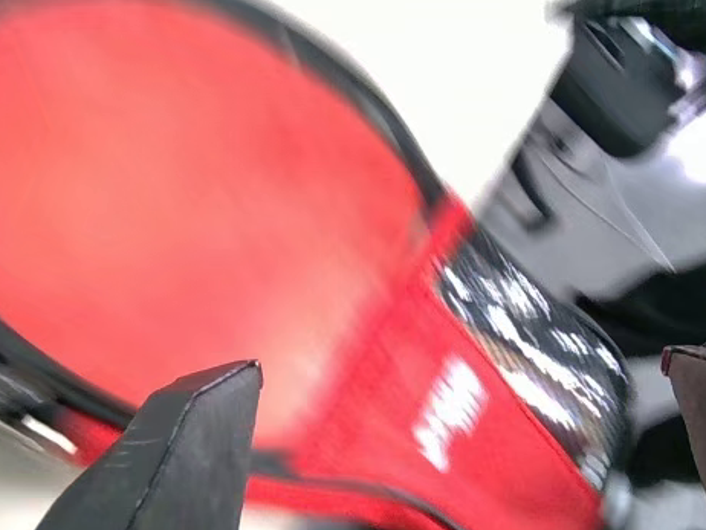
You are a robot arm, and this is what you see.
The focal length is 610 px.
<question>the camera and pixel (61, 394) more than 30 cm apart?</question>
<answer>No</answer>
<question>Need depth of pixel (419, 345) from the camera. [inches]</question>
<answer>8.3 in</answer>
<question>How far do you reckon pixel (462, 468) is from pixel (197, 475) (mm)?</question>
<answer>140 mm</answer>
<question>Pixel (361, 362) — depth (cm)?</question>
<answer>19.8 cm</answer>
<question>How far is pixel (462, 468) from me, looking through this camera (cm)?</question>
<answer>19.7 cm</answer>
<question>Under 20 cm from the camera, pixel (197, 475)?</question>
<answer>Yes</answer>
